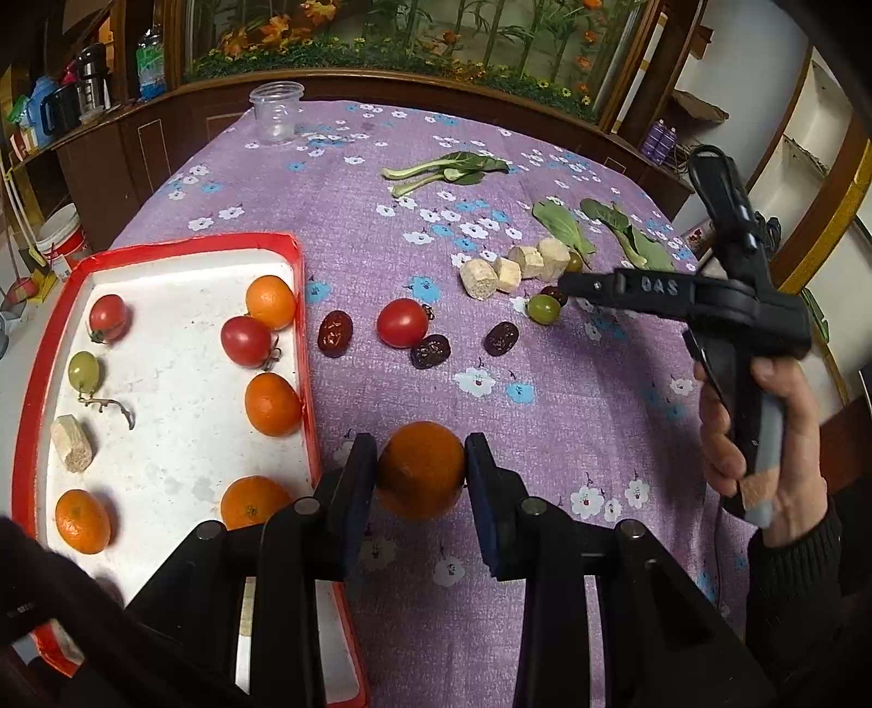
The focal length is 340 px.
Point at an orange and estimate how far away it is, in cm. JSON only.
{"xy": [419, 477], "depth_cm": 10.4}
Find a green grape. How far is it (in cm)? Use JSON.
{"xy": [543, 308], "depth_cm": 25.2}
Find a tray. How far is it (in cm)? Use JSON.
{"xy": [162, 475], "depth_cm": 13.8}
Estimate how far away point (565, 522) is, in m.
0.07
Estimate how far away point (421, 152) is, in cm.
41.7
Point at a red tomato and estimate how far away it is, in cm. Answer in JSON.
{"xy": [401, 325], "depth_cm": 20.8}
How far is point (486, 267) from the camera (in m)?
0.25
